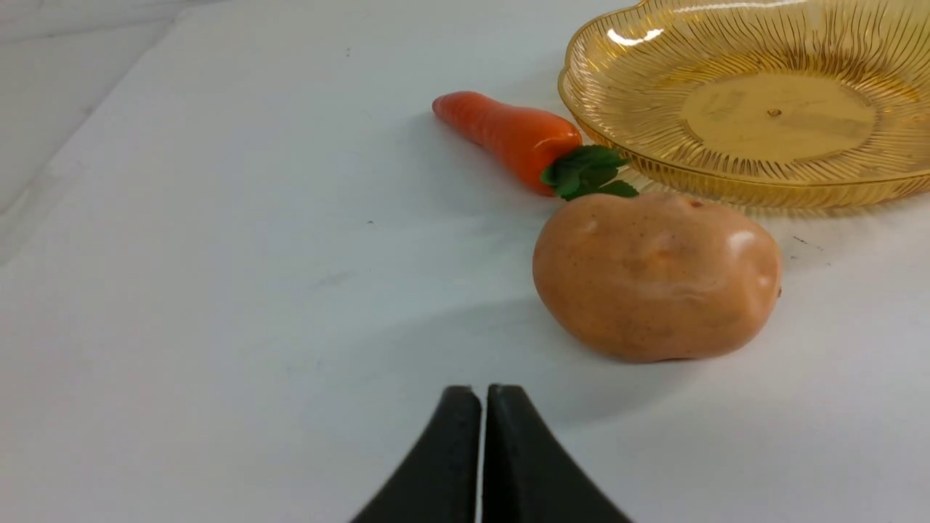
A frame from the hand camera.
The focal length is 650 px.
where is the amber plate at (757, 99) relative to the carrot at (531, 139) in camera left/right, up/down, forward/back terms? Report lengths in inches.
5.7 right, 1.4 up, 2.4 forward
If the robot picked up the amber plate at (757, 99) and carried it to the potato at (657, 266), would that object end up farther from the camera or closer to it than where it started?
closer
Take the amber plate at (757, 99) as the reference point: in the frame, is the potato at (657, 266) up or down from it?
down
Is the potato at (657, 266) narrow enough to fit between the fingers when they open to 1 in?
No.
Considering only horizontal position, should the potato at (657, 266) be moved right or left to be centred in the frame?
left
